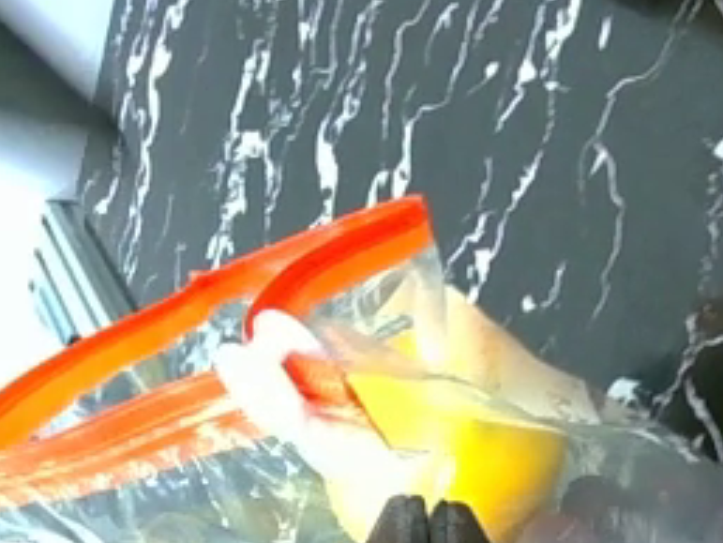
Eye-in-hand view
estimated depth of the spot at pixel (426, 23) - 453 millimetres
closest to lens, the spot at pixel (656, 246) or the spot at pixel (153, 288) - The spot at pixel (656, 246)
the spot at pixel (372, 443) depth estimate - 143 millimetres
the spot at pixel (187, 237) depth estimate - 651 millimetres
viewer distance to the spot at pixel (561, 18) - 384 millimetres
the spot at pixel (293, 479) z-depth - 153 millimetres
